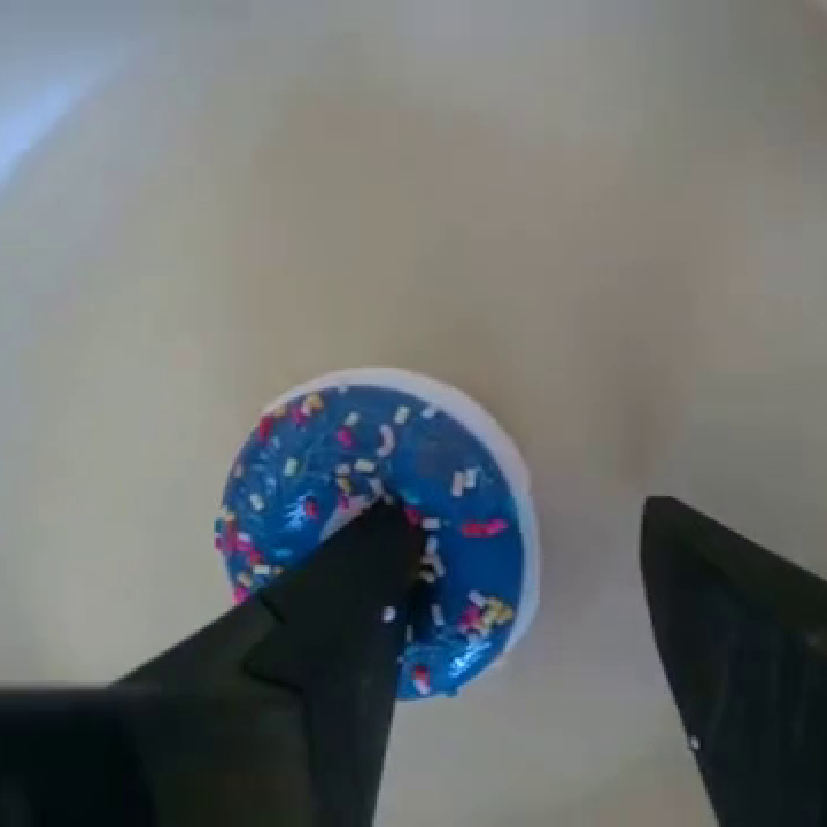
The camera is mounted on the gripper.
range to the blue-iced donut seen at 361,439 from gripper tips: 3 cm.
